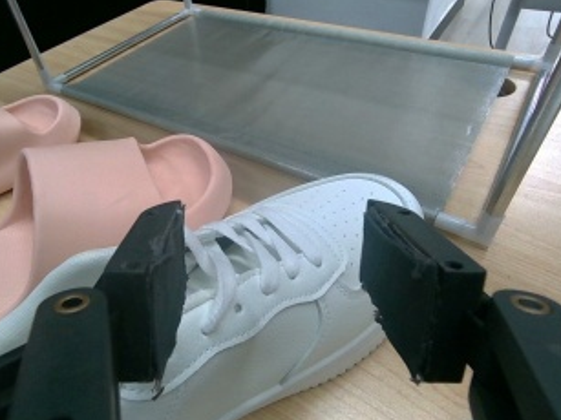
| viewer distance to the white sneaker near (256, 291) (centimeters) | 15.1 |
| camera-to-pixel (450, 322) distance (centimeters) | 7.4 |
| depth reading for pixel (455, 311) (centimeters) | 7.3 |
| viewer distance to pixel (393, 388) (centimeters) | 20.9 |
